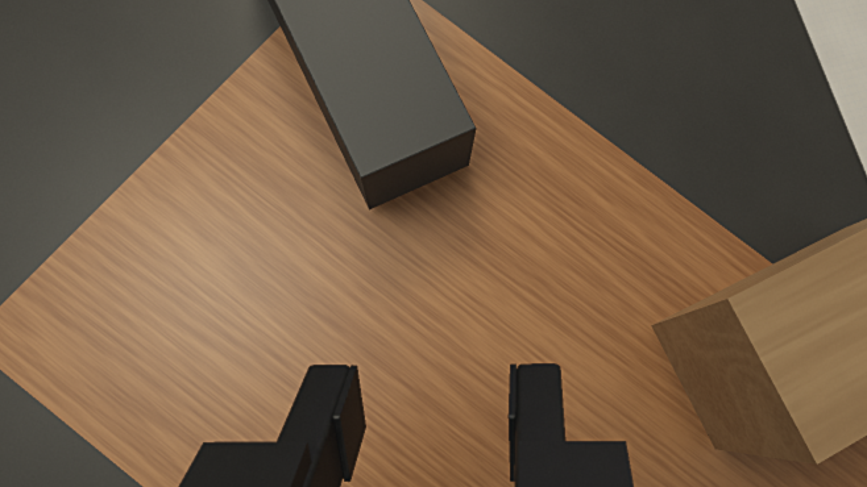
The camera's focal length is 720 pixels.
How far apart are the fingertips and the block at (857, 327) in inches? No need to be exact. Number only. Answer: 5
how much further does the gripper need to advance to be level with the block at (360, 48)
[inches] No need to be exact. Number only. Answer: 5
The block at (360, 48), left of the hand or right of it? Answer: left
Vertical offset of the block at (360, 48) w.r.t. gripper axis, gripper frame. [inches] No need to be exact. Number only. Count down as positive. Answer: -2
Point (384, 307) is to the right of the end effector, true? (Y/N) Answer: N
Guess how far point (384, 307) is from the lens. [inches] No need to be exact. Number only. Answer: 11
